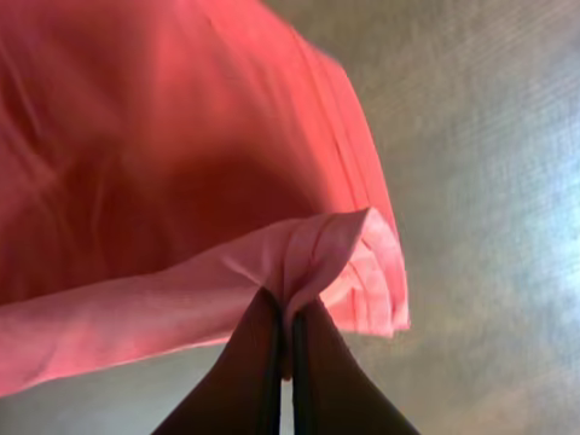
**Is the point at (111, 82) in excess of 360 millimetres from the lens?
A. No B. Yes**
A

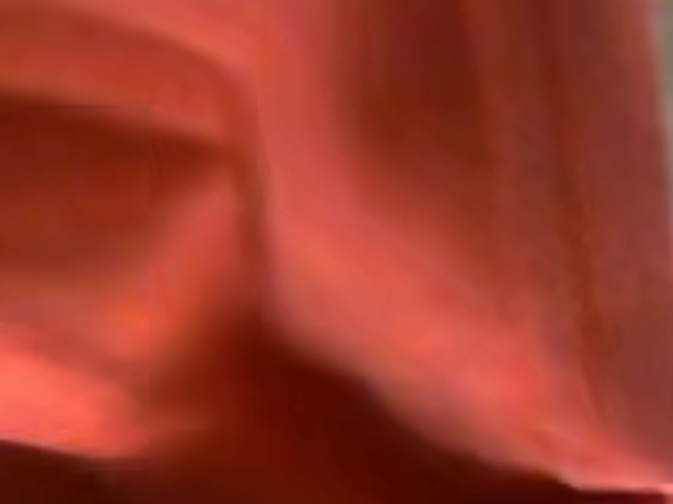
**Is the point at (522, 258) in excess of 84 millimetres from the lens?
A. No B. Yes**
B

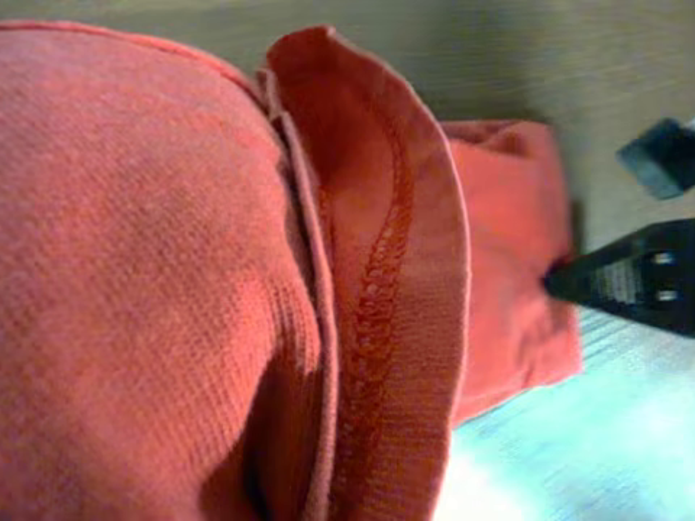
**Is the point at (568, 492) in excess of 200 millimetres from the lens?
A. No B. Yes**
B

